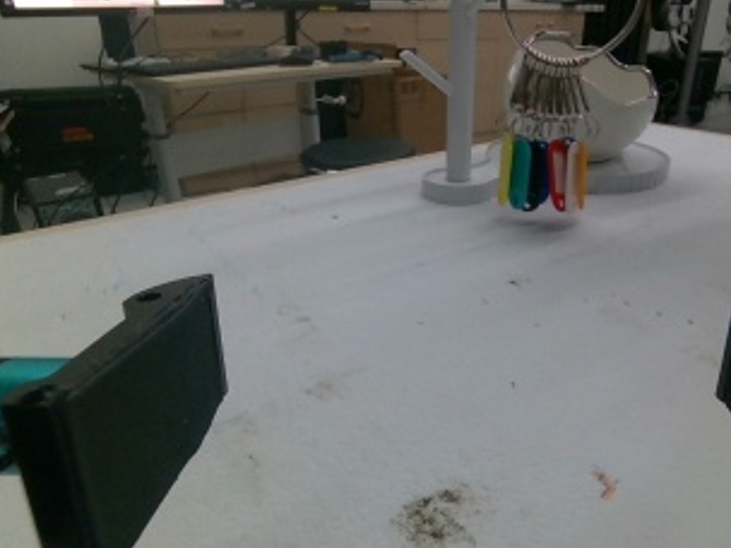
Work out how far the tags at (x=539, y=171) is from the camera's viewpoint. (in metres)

0.346 m

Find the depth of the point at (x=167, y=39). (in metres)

1.822 m

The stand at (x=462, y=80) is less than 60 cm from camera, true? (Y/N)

Y

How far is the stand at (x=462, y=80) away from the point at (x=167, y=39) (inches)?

68.5 in

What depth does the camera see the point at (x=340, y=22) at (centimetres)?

209.0 cm

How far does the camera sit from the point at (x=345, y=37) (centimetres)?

212.0 cm

